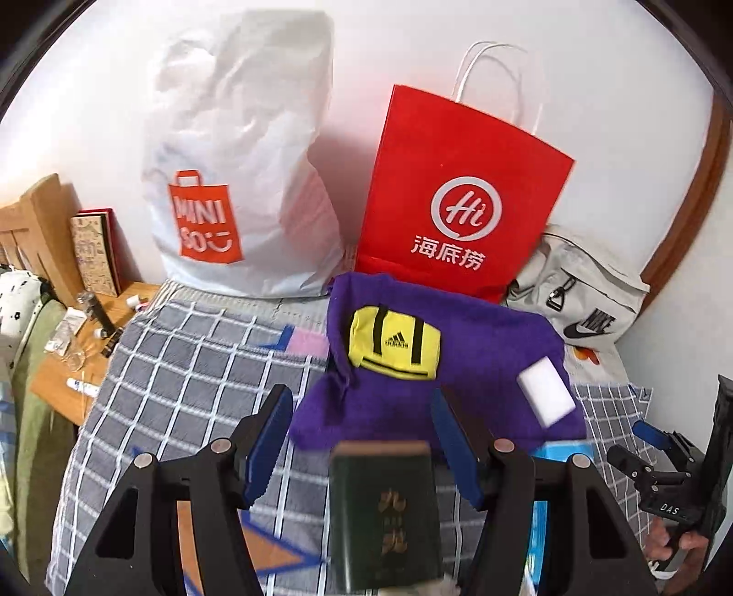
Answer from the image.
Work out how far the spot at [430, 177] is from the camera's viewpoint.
271 mm.
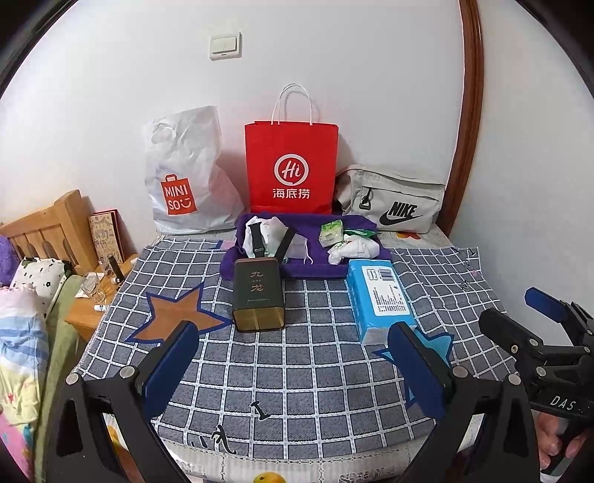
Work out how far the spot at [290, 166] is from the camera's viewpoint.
534 mm.
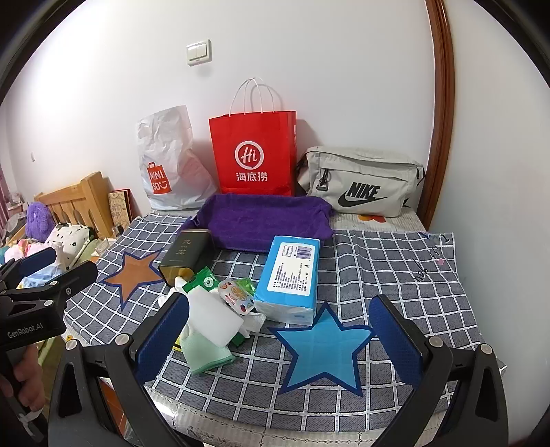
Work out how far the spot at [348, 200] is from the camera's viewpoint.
556 mm.
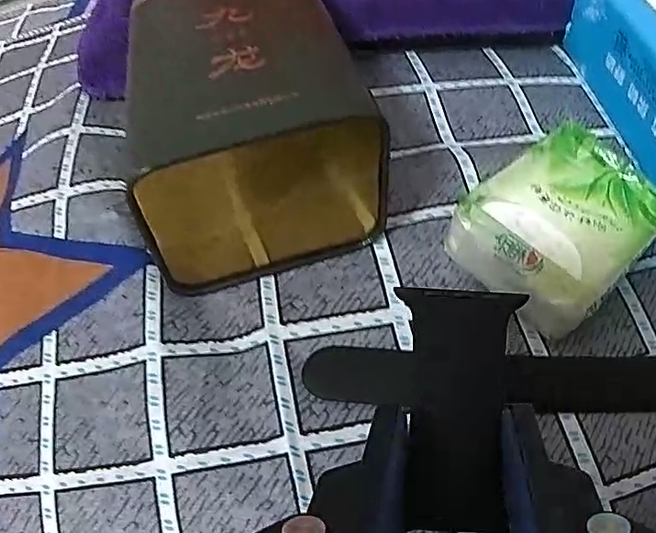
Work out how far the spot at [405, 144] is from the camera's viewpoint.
239 mm.
